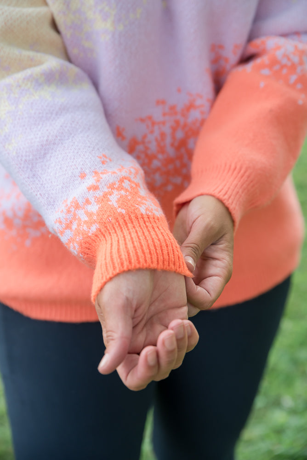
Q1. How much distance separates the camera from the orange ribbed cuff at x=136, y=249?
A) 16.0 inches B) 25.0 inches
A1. B) 25.0 inches

